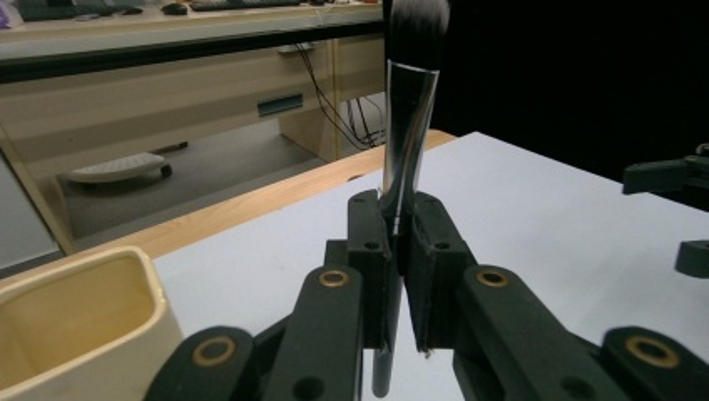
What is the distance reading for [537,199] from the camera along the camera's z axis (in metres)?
0.47

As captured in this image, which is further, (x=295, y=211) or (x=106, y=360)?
(x=295, y=211)

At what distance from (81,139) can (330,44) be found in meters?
1.02

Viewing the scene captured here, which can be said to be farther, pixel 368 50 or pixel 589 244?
pixel 368 50

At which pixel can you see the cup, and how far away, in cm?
(76, 326), 22.5 cm

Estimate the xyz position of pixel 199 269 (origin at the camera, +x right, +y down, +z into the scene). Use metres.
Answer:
(-0.155, 0.071, 0.365)

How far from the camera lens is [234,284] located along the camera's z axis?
348 millimetres

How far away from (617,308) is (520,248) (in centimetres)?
10.0

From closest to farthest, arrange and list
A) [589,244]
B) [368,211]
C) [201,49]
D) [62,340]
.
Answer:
1. [368,211]
2. [62,340]
3. [589,244]
4. [201,49]

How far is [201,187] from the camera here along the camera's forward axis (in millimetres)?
1719

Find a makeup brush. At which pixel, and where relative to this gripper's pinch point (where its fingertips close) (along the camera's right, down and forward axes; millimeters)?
(408, 126), offset (2, -24, -29)

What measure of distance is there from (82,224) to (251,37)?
1083 millimetres

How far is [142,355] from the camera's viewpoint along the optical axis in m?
0.18

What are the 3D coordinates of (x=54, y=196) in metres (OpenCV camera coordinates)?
(-1.095, -0.013, 1.313)

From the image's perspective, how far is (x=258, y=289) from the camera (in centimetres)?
34.2

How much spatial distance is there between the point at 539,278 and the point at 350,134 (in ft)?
5.50

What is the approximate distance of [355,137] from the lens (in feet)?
6.56

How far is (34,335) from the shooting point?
0.692ft

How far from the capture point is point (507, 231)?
0.41 metres
